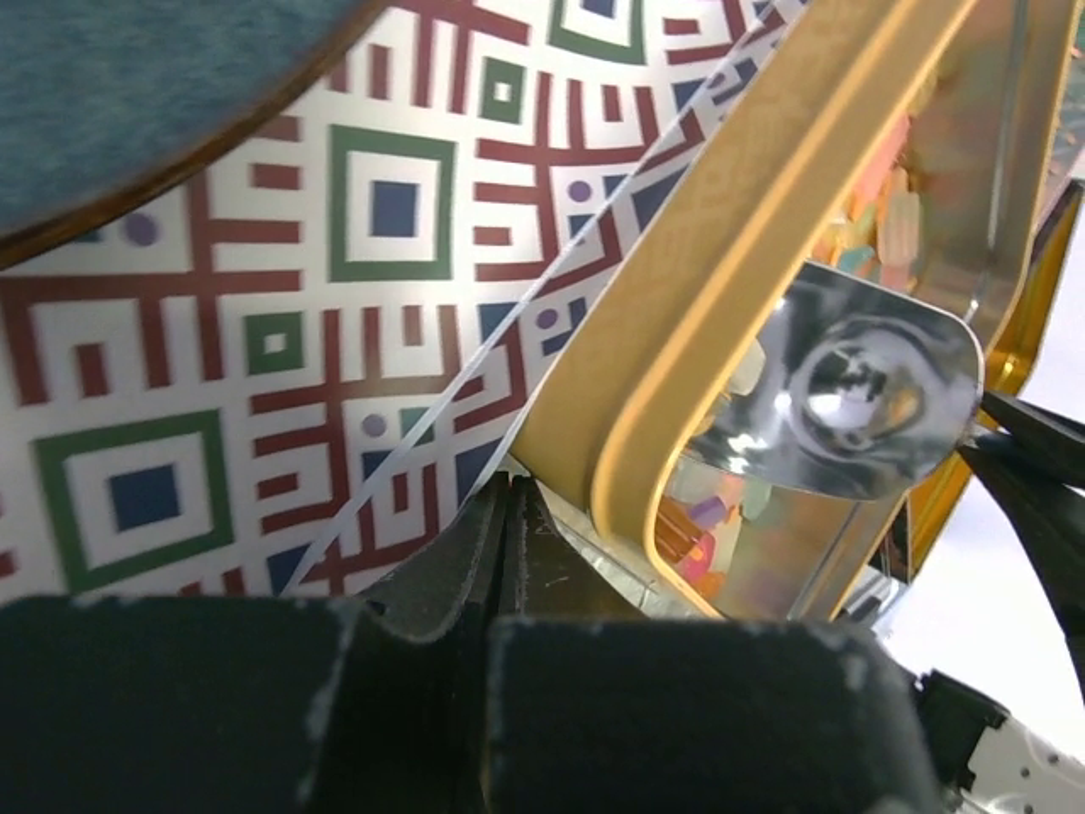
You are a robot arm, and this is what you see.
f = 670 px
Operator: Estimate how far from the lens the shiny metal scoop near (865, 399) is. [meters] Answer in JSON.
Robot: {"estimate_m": 0.194}
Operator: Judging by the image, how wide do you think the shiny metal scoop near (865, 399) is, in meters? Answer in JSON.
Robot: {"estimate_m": 0.063}
